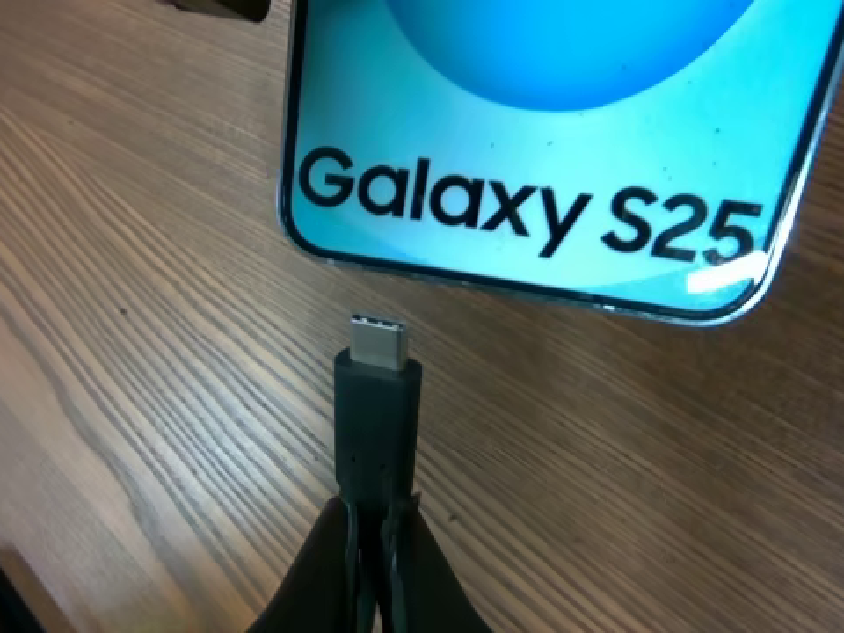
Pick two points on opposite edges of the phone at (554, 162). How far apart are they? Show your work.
Actual size ≈ 7.2 cm
Edges: (283, 162), (811, 162)
Apparent size = 811 - 283 = 528 px
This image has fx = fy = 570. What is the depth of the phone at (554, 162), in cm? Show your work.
Depth = focal length × actual size / apparent size = 570 × 7.2 / 528 = 7.8 cm
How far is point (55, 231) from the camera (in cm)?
32.7
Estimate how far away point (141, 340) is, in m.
0.291
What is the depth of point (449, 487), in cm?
21.5
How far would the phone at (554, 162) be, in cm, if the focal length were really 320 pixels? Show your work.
Depth = focal length × actual size / apparent size = 320 × 7.2 / 528 = 4.4 cm
